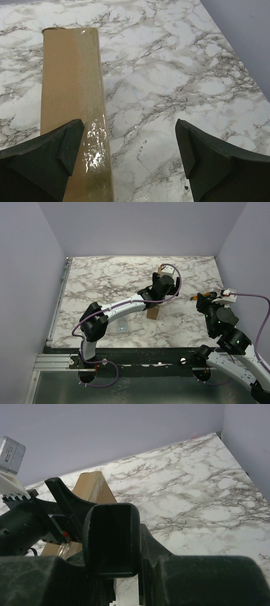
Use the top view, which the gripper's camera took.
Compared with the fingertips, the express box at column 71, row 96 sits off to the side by 5.9 cm to the left.
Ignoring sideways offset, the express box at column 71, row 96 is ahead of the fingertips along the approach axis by 3.1 cm.
